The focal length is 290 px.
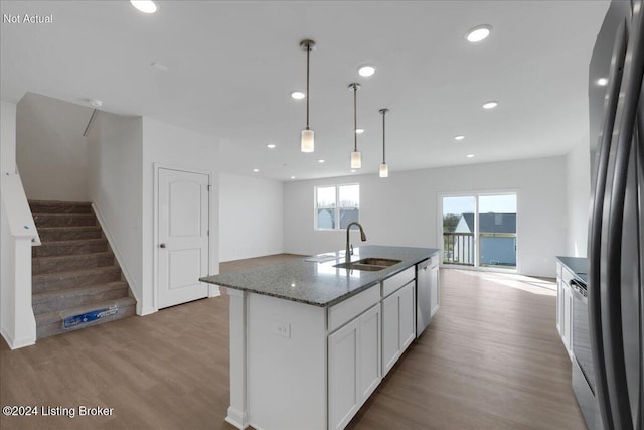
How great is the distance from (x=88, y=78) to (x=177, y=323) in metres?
2.81

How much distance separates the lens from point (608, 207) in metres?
0.59

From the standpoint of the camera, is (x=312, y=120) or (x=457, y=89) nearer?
(x=457, y=89)

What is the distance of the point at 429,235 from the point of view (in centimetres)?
750

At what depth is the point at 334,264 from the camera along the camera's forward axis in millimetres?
2650

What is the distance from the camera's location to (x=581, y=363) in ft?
6.07

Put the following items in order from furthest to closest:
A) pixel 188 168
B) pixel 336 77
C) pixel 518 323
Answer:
pixel 188 168 > pixel 518 323 > pixel 336 77

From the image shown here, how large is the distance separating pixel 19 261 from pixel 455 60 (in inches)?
182

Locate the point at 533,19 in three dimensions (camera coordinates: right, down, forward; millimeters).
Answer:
(1434, -1321, 1946)

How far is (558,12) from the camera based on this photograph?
188 cm

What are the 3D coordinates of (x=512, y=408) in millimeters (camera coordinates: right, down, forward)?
(1346, 1364, 2029)

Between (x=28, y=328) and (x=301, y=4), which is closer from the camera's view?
(x=301, y=4)

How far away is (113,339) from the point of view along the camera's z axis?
10.1 feet

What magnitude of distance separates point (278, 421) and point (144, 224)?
125 inches

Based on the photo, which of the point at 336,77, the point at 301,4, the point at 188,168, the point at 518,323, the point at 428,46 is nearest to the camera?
the point at 301,4

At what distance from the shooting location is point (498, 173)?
21.9 feet

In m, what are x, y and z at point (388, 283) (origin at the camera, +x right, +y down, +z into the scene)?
(0.54, 0.55, 2.31)

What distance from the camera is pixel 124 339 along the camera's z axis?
308 cm

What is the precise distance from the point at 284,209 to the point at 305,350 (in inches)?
344

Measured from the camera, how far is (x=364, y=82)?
9.29 feet

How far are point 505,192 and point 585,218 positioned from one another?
7.84 feet

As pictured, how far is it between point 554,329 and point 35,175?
8704mm

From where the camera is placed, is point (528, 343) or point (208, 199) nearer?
point (528, 343)
